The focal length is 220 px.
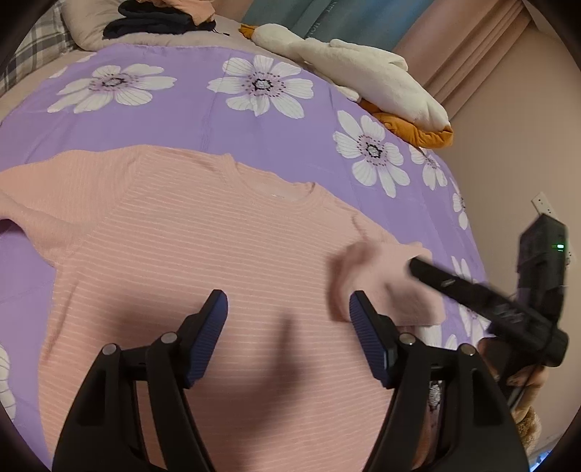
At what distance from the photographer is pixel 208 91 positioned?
0.34 metres

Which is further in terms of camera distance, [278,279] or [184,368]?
[278,279]

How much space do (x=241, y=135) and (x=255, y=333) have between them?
0.27 metres

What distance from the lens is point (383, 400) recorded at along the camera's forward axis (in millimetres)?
167

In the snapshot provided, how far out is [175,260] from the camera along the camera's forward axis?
0.518 feet

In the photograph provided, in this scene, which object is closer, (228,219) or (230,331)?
(230,331)

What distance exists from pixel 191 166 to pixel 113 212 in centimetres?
10.0

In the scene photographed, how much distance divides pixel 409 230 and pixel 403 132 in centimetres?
37.5

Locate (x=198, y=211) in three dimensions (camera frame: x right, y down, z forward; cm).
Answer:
(-8.5, -2.4, 19.3)

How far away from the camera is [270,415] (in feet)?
0.41

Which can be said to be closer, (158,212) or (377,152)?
(158,212)

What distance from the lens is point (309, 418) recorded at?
13.3cm

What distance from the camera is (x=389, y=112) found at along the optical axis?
22.24 inches

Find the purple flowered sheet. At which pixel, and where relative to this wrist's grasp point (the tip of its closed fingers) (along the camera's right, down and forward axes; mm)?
(203, 120), offset (-130, -210, 152)

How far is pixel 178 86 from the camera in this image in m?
0.31

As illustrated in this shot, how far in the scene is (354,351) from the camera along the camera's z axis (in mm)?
188

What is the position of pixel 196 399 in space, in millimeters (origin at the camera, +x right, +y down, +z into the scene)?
(-63, 108, 109)

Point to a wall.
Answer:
(515,145)
